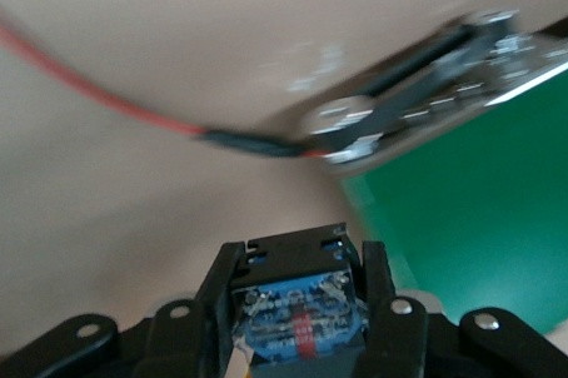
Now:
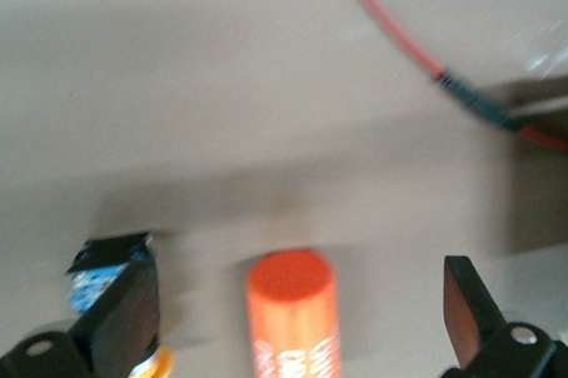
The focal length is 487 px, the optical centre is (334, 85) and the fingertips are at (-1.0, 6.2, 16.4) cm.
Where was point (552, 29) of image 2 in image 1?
[303, 50]
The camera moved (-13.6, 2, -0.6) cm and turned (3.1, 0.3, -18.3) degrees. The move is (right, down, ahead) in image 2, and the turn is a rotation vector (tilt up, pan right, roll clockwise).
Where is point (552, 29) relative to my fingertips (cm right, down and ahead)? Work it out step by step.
Match in image 1: (303, 50)
Lens distortion: small
Without the rotation = (303, 50) rotated by (-3.1, -0.3, 18.3) degrees = (309, 68)
Parallax in x = 309 - 552 = -243 px
Pixels from centre = 309 - 334 = -25 px
Depth = (focal length × move right - pixels from centre × move ahead) / parallax = (487 × (-13.6) - (-25) × (-0.6)) / (-243) = (-6623.2 - 15) / (-243) = -6638.2 / (-243) = 27.3 cm
Right of the camera = (x - centre x) × depth / focal length = (552 - 334) × 27.3 / 487 = 12.2 cm
Down from the camera = (y - centre y) × depth / focal length = (29 - 85) × 27.3 / 487 = -3.1 cm
From the fingertips = (right, down, depth) - fingertips = (12.2, -3.1, 27.3) - (-1.0, 6.2, 16.4) = (13.2, -9.3, 10.9) cm
Between the fingers? no
